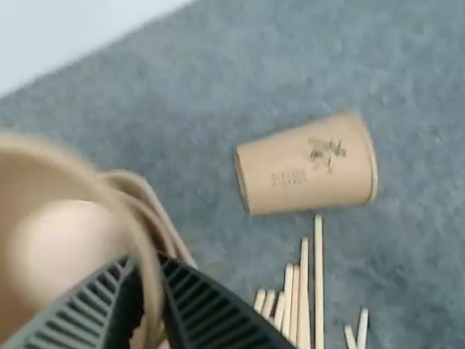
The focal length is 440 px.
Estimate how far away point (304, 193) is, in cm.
25.7
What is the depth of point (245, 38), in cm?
31.6
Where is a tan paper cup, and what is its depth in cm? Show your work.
Location: (317, 164)
Edges: (298, 127), (314, 207)
Size in the image = √((314 − 298)² + (207 − 127)²) = 82 px
Real size ≈ 4.9 cm
Depth = focal length × real size ÷ size in the image = 440 × 4.9 ÷ 82 = 26.3 cm
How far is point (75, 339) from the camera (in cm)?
9.1
